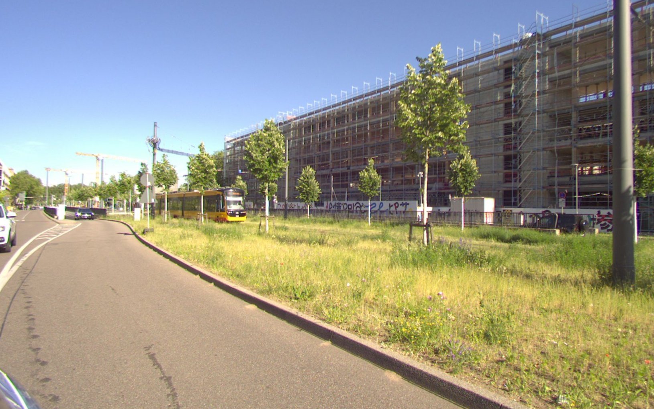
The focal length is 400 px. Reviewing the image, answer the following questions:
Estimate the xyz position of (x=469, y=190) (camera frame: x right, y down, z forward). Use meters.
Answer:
(10.30, -0.97, 28.65)

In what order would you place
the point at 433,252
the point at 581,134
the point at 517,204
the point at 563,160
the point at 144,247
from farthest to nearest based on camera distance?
the point at 517,204 → the point at 563,160 → the point at 581,134 → the point at 144,247 → the point at 433,252

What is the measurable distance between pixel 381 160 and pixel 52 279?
70.6m

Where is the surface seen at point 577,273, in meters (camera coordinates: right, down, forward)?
(5.89, 1.58, 9.37)

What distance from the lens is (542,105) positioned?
43.5 m

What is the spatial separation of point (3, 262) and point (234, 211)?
27201mm

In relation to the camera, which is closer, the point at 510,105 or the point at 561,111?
the point at 561,111

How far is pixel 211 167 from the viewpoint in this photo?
27307mm

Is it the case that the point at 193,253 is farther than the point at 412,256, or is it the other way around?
the point at 193,253

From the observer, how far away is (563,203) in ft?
122

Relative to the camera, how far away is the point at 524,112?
43.3m

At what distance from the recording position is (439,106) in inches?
459

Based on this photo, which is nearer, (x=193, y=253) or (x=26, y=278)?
(x=26, y=278)

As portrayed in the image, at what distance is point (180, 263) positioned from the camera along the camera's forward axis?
396 inches

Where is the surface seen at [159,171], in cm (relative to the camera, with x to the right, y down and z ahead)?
(-1508, -287, 3629)

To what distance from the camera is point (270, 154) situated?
19.4m

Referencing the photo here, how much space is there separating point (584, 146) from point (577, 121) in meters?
2.78

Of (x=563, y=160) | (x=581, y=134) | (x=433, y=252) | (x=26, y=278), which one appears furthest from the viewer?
(x=563, y=160)

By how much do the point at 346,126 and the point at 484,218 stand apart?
33771 mm

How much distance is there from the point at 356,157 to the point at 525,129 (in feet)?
97.0

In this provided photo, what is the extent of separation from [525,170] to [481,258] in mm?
39731

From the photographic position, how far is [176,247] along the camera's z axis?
13652mm

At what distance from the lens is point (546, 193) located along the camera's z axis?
43.3m
